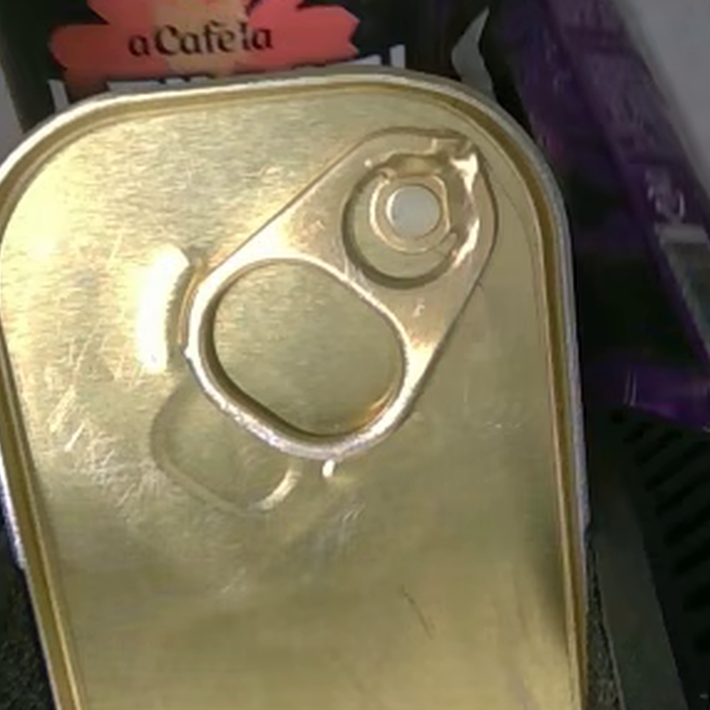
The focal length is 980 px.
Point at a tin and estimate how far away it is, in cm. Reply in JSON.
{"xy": [356, 671], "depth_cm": 9.5}
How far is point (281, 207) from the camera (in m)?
0.088
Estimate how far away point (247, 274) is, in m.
0.088
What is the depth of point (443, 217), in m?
0.089
